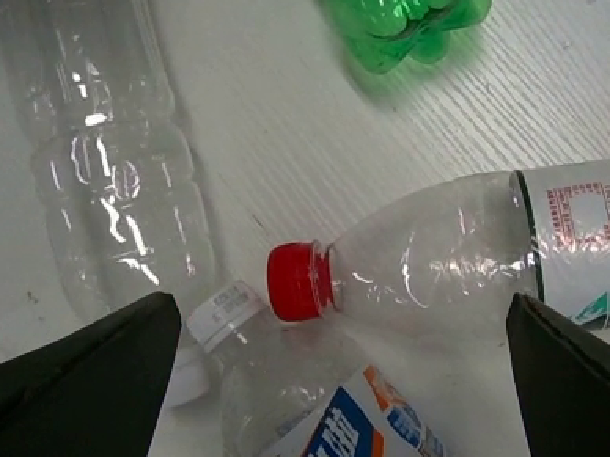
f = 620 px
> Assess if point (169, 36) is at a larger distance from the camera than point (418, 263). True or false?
true
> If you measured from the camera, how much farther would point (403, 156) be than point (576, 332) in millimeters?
162 millimeters
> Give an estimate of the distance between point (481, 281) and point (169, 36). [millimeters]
189 millimeters
